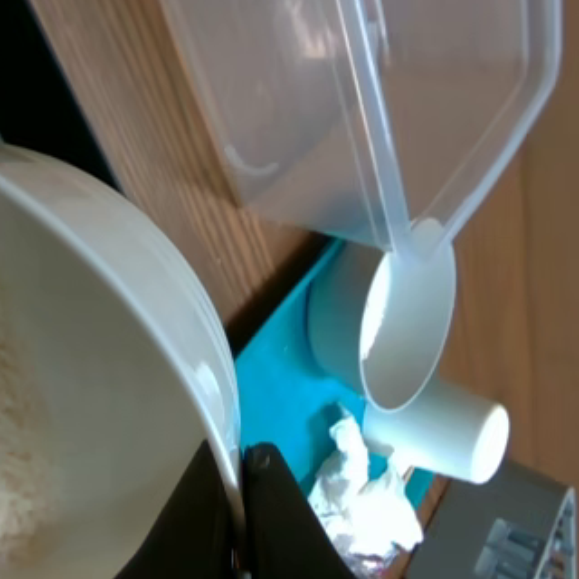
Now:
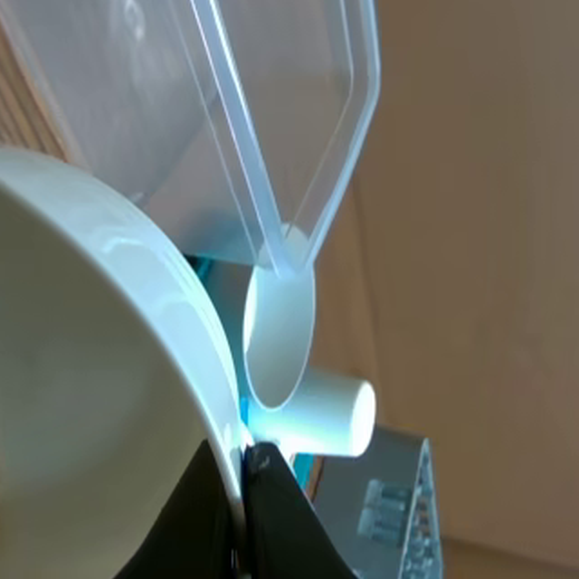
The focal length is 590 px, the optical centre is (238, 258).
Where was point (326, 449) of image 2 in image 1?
[444, 469]
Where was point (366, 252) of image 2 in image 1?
[530, 270]
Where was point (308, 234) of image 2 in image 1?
[443, 222]
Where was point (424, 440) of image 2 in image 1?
[569, 489]
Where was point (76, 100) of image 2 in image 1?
[222, 67]
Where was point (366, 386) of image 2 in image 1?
[499, 410]
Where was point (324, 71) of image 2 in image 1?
[494, 57]
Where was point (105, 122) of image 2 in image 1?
[249, 92]
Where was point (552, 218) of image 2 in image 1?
out of view
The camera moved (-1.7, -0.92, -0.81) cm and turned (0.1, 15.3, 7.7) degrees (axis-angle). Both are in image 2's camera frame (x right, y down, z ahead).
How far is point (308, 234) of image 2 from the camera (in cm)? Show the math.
Match in image 1: (443, 222)
Lens distortion: small
Without the rotation = (443, 222) rotated by (-0.1, -15.3, -7.7) degrees = (272, 209)
Parallax in x = 272 - 308 = -36 px
Pixels from centre = 272 - 238 = 34 px
Depth = (focal length * move right - pixels from centre * move ahead) / parallax = (590 * (-1.7) - 34 * (-0.81)) / (-36) = (-1003 - (-27.54)) / (-36) = -975.46 / (-36) = 27.1 cm
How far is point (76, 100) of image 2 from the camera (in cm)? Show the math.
Match in image 1: (222, 67)
Lens distortion: small
Without the rotation = (222, 67) rotated by (-0.1, -15.3, -7.7) degrees = (32, 74)
Parallax in x = 32 - 76 = -44 px
Pixels from centre = 32 - 238 = -206 px
Depth = (focal length * move right - pixels from centre * move ahead) / parallax = (590 * (-1.7) - (-206) * (-0.81)) / (-44) = (-1003 - 166.86) / (-44) = -1169.86 / (-44) = 26.6 cm
